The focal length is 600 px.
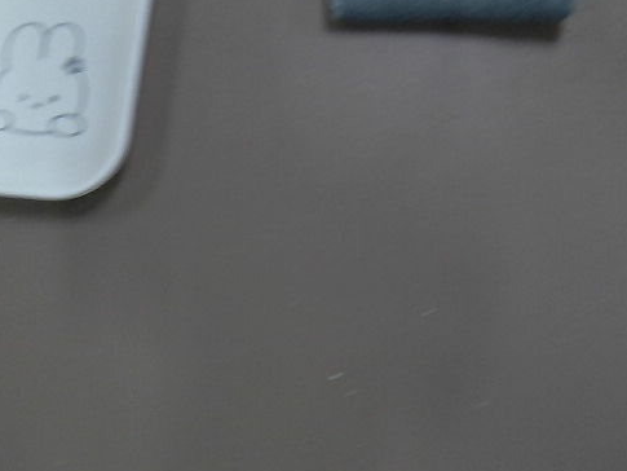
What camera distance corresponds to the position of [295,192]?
30.5 centimetres

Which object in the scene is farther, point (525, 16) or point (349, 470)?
point (525, 16)

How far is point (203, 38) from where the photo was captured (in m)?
0.320

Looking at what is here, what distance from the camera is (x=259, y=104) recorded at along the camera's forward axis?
0.313 meters

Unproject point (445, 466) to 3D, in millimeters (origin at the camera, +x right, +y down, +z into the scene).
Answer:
(62, 108, 279)

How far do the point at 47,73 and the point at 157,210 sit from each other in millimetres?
101

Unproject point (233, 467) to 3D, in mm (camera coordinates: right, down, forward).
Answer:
(-39, 113, 288)

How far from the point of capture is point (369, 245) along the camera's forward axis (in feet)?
0.978

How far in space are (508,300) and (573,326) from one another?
0.103 ft

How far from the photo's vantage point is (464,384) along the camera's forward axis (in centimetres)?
28.3

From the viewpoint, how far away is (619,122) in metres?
0.294

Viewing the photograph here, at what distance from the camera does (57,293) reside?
0.310m

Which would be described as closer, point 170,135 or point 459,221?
point 459,221

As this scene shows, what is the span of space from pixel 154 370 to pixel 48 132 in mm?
141

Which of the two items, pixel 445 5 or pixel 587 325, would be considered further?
pixel 445 5

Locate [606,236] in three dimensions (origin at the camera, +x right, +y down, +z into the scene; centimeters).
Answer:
(14.0, 0.0, 28.6)

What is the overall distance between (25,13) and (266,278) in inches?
8.04

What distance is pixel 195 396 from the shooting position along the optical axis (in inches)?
11.63

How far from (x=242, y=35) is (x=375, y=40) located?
0.070m

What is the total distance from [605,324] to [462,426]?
83 millimetres

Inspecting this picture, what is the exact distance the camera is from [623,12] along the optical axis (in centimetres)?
30.2
